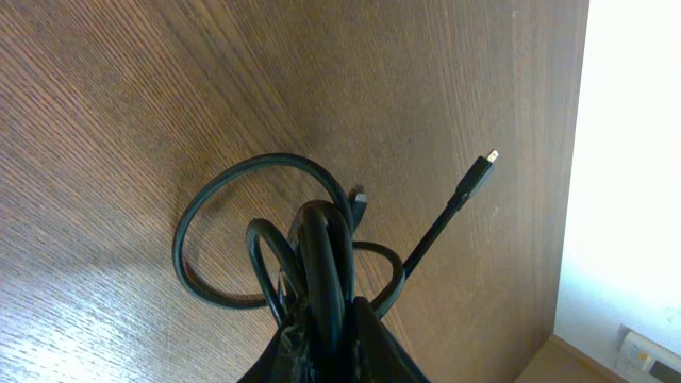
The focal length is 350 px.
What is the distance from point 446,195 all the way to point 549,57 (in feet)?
0.662

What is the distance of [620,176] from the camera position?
1.662ft

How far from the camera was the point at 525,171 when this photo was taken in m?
0.464

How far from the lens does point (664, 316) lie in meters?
0.617

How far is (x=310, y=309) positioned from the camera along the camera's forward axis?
0.267ft

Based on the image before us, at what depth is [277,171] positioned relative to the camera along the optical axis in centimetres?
24.0

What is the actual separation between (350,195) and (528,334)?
750 millimetres

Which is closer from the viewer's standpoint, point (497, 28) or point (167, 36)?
point (167, 36)

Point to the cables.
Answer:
(319,250)

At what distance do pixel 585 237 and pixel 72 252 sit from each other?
0.755 m

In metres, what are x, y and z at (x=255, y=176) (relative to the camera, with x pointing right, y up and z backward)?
(-0.057, 0.011, -0.231)

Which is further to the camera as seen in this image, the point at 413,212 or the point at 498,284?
the point at 498,284

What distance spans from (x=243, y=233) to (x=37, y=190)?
113 millimetres

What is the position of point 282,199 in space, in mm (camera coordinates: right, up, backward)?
(-42, -5, -251)

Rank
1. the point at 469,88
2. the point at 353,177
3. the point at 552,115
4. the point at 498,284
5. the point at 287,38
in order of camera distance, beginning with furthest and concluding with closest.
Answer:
the point at 498,284 > the point at 552,115 > the point at 469,88 > the point at 353,177 > the point at 287,38

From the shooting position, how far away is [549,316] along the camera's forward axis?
0.854 m

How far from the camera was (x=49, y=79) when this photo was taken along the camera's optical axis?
15.2 centimetres

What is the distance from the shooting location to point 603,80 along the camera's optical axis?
44.0 cm
